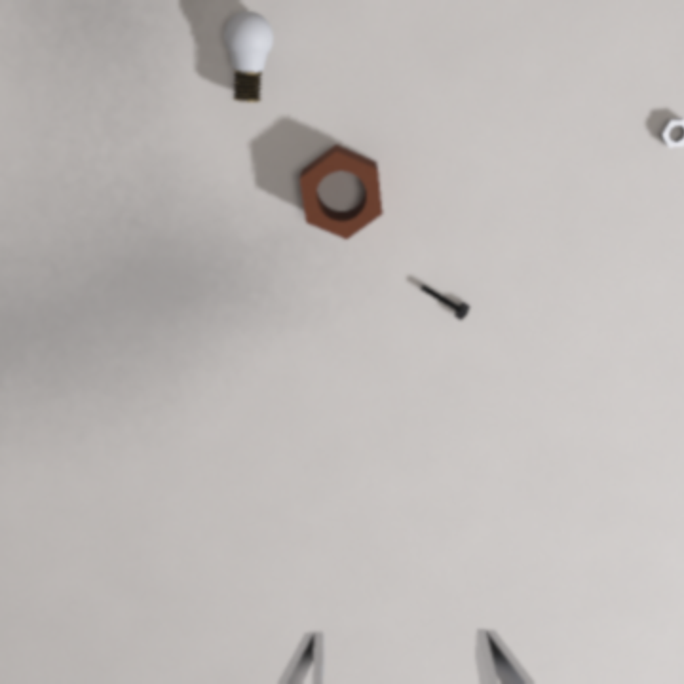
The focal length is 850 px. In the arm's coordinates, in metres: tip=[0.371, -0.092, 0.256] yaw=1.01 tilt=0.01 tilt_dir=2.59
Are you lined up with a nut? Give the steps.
Nut: pixel (329, 215)
Spot straight below the gripper: (360, 200)
Error right in the image: about -0.015 m
Error up in the image: about -0.004 m
Image right, in the arm's axes = (cos(yaw), sin(yaw)) = (cos(1.01), sin(1.01)) = (0.532, 0.847)
Image up, in the arm's axes = (-sin(yaw), cos(yaw)) = (-0.847, 0.532)
Move = error right * image right + error up * image up = -0.015 * (0.532, 0.847) + (-0.004) * (-0.847, 0.532) = (-0.005, -0.015) m
New position = tip + move = (0.371, -0.092) + (-0.005, -0.015) = (0.366, -0.107) m
Distance to move = sqrt((-0.005)^2 + (-0.015)^2) = 0.016 m
Lined up (within 0.02 m)? 0.016 < 0.02, so yes
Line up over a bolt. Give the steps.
Bolt: pixel (445, 301)
Spot straight below the gripper: (360, 200)
Error right in the image: about 0.046 m
Error up in the image: about -0.053 m
Image right, in the arm's axes = (cos(yaw), sin(yaw)) = (cos(1.01), sin(1.01)) = (0.532, 0.847)
Image up, in the arm's axes = (-sin(yaw), cos(yaw)) = (-0.847, 0.532)
Move = error right * image right + error up * image up = 0.046 * (0.532, 0.847) + (-0.053) * (-0.847, 0.532) = (0.069, 0.011) m
New position = tip + move = (0.371, -0.092) + (0.069, 0.011) = (0.440, -0.081) m
Distance to move = sqrt(0.069^2 + 0.011^2) = 0.070 m
Lined up already (within 0.02 m)? 0.070 >= 0.02, so no
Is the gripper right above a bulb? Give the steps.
Bulb: pixel (247, 52)
Spot straight below the gripper: (360, 200)
Error right in the image: about -0.053 m
Error up in the image: about 0.074 m
Image right, in the arm's axes = (cos(yaw), sin(yaw)) = (cos(1.01), sin(1.01)) = (0.532, 0.847)
Image up, in the arm's axes = (-sin(yaw), cos(yaw)) = (-0.847, 0.532)
Move = error right * image right + error up * image up = -0.053 * (0.532, 0.847) + 0.074 * (-0.847, 0.532) = (-0.091, -0.006) m
New position = tip + move = (0.371, -0.092) + (-0.091, -0.006) = (0.280, -0.098) m
Distance to move = sqrt((-0.091)^2 + (-0.006)^2) = 0.091 m
Lined up (within 0.02 m)? 0.091 >= 0.02, so no
